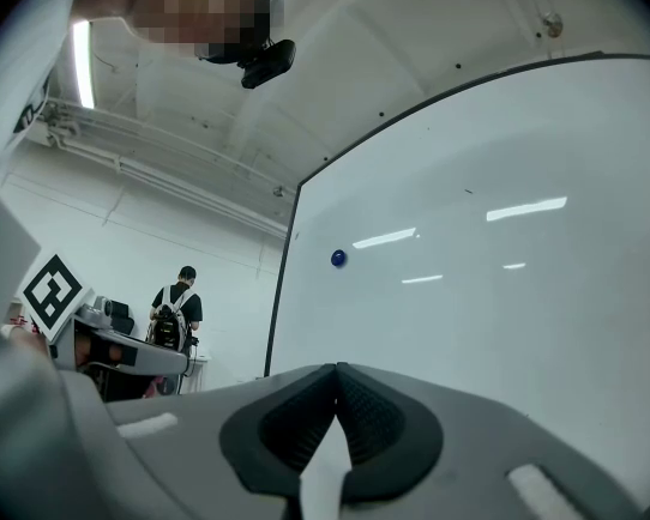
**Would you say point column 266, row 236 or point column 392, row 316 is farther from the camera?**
Point column 266, row 236

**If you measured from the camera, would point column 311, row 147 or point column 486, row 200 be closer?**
Point column 486, row 200

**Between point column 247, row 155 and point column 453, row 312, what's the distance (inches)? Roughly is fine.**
Approximately 136 inches

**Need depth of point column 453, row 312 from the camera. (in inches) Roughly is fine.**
Approximately 6 inches

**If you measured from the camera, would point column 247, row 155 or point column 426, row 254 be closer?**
Point column 426, row 254

